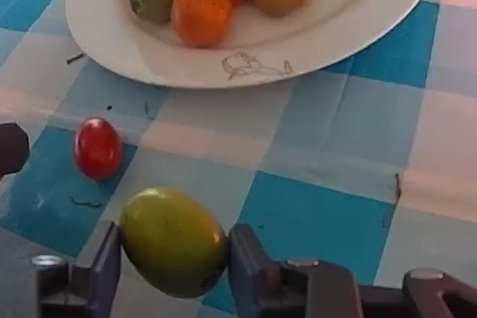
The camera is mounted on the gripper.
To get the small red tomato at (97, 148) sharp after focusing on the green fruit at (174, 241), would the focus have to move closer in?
no
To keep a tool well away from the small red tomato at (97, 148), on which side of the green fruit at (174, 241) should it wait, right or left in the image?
right
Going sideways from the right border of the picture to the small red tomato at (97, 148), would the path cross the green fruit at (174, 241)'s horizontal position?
yes
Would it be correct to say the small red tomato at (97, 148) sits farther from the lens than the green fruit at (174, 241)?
yes
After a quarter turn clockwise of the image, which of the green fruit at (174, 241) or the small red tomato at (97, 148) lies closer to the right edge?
the small red tomato
